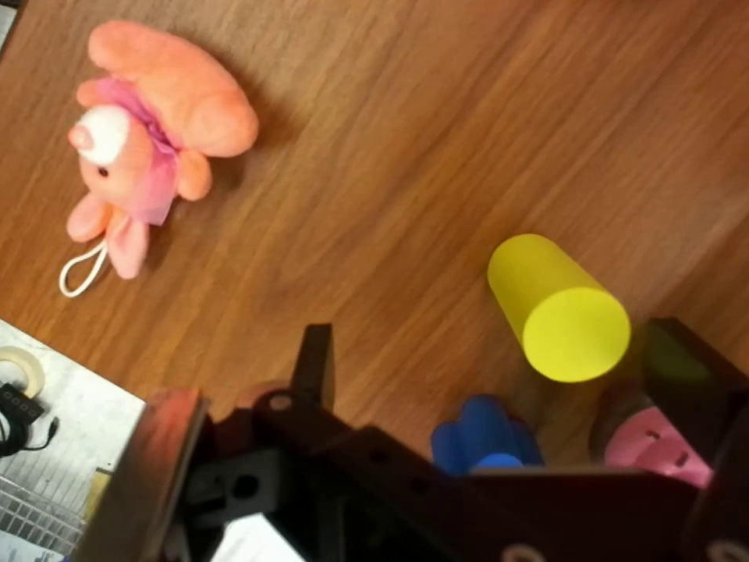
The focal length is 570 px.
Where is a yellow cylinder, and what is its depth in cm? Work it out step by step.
Position in the image: (566, 317)
Edges: (521, 344), (587, 273)
Span in the image = √((587 − 521)² + (344 − 273)²) = 97 px
True span ≈ 2.8 cm
Depth = focal length × true span / span in the image = 570 × 2.8 / 97 = 16.5 cm
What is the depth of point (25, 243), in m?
0.222
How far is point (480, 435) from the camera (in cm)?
21.6
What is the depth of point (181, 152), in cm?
18.5
